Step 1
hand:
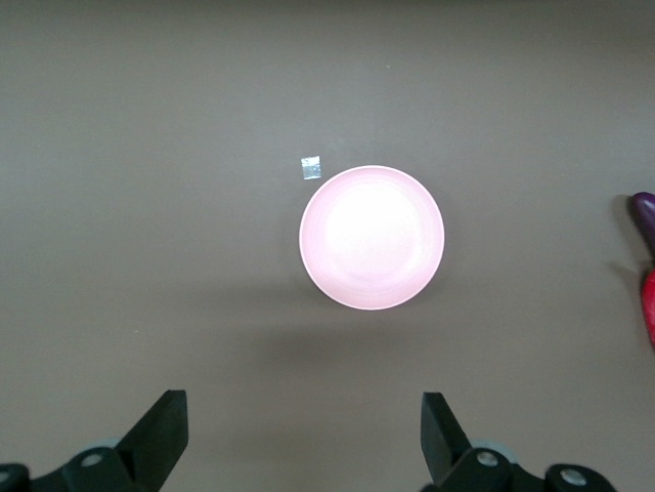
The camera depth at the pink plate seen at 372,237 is 55.6cm.
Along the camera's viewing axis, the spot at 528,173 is 55.8cm out.
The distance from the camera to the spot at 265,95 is 54.5cm.
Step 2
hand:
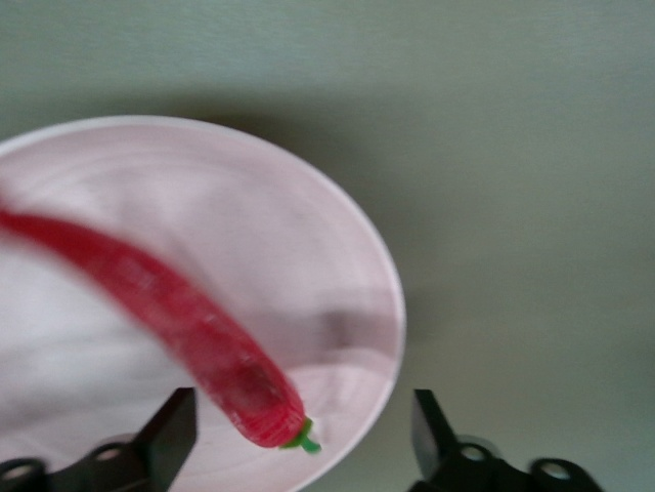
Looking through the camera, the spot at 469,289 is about 21.6cm away.
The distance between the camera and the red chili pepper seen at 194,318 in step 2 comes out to 15.1cm.
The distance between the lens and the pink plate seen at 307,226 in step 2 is 16.6cm.
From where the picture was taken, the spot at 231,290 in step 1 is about 57.4cm away.
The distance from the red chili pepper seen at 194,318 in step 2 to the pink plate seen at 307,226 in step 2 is 5.8cm.
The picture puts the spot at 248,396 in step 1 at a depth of 59.2cm.
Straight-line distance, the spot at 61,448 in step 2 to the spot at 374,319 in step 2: 15.6cm.
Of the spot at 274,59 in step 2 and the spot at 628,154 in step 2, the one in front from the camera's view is the spot at 274,59 in step 2.
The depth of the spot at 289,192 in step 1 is 55.9cm.
